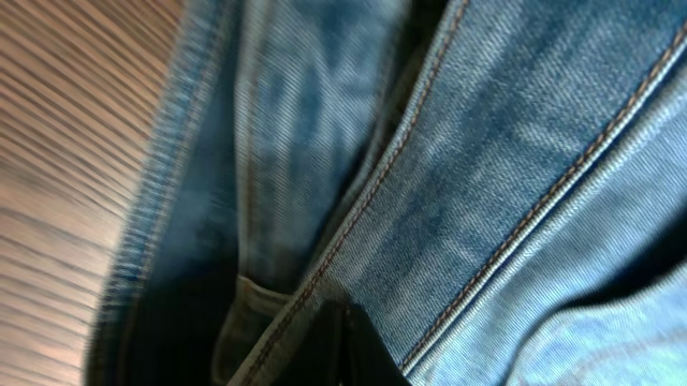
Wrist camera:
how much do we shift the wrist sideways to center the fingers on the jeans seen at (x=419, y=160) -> 2.4 cm to the right
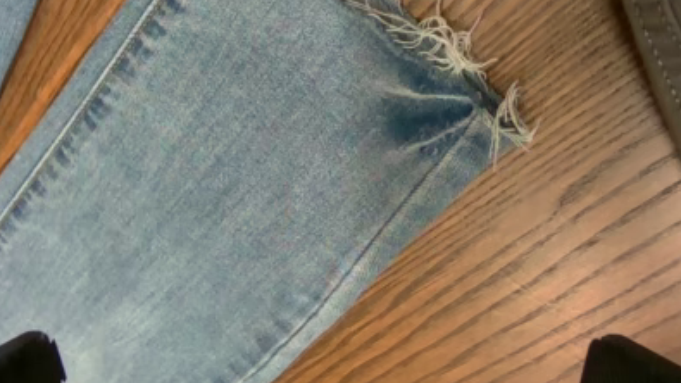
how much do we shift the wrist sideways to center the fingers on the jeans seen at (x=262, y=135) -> 2.3 cm to the left
